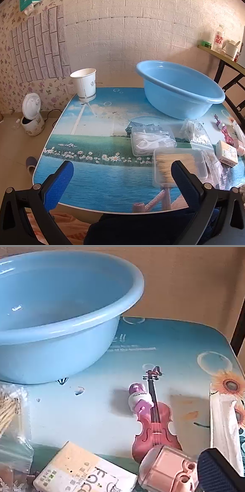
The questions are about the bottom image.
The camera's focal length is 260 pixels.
(1) How far back from the point at (65, 482) is the long white sachet at (226, 424) along the optical axis, in millimeters? Number only.
Solution: 57
(2) Is the light blue basin at (31, 316) less than 800 mm from the camera?
Solution: Yes
(3) The tissue pack at (84, 483) and the long white sachet at (226, 424): distance, in millimeters? Number only.
Solution: 141
